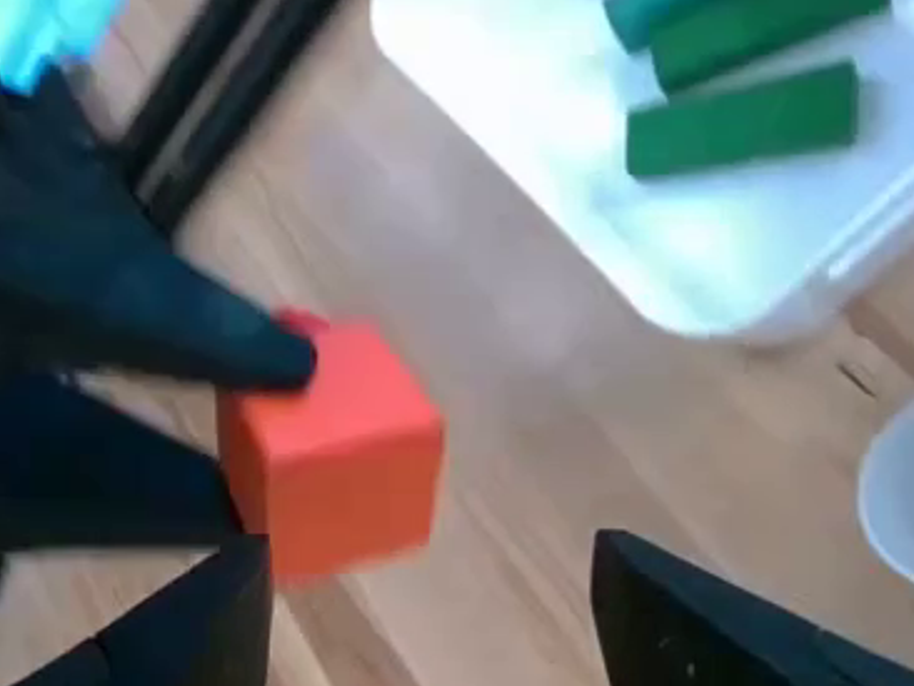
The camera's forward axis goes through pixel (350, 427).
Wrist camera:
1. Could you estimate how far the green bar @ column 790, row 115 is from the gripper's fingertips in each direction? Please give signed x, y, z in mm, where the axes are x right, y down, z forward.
134, -124, 163
